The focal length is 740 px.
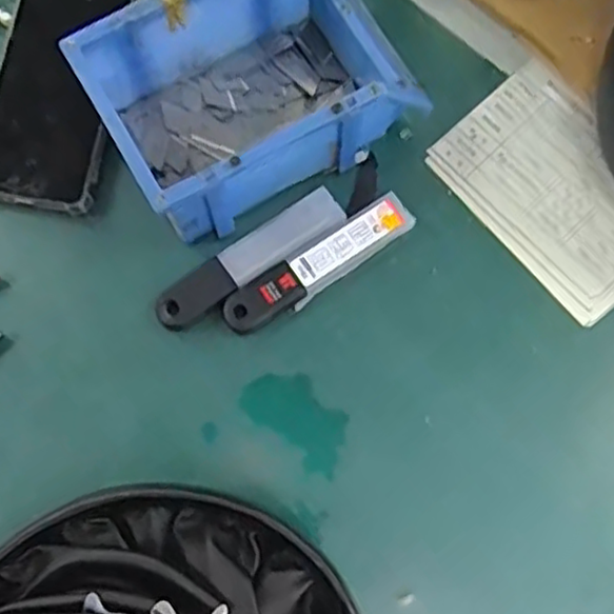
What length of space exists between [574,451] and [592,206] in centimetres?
15.6

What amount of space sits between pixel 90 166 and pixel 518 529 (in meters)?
0.34

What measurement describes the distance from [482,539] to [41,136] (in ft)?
1.20

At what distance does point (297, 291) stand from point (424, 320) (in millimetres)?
80

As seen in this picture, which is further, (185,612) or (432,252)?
(432,252)

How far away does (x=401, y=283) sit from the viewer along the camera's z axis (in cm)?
45.8

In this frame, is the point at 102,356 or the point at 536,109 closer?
the point at 102,356

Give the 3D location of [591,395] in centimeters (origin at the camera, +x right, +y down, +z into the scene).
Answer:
(16.8, 5.3, 43.5)

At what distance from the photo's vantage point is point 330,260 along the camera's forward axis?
455 mm

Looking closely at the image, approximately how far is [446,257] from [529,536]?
0.17 meters

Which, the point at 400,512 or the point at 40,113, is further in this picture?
the point at 40,113

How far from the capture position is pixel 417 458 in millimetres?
428

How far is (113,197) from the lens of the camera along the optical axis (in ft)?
1.56

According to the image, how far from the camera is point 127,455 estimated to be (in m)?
0.43

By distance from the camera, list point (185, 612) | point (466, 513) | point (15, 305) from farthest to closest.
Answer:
point (15, 305) → point (466, 513) → point (185, 612)

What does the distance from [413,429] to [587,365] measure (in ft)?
0.36

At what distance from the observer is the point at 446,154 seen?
485 mm

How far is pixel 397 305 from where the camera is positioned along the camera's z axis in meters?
0.45

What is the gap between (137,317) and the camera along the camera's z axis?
1.483 ft

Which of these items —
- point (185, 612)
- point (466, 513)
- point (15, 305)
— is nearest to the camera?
point (185, 612)

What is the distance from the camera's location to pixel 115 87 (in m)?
0.47

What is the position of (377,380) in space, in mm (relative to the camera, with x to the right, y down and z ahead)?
(42, 45, 443)

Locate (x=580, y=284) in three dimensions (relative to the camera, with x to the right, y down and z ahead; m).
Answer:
(0.169, -0.013, 0.460)
